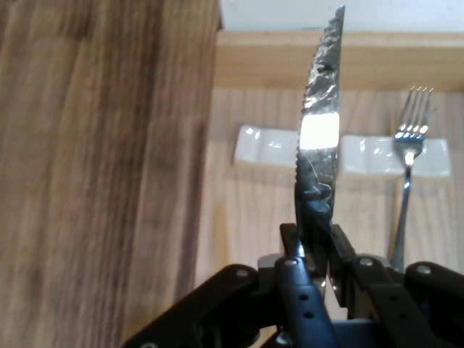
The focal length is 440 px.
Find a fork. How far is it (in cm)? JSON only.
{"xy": [408, 141], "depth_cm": 43.6}
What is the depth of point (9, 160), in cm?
37.8
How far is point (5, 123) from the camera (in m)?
0.39
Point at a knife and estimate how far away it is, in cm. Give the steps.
Location: (317, 143)
Endpoints: (299, 142), (338, 145)
Size in the image = sqrt((338 - 299)^2 + (145 - 142)^2) = 39 px
Physical size ≈ 1.4 cm
Distance from the camera = focal length * physical size / size in the image = 440 * 1.4 / 39 = 15.8 cm
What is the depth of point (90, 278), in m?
0.35
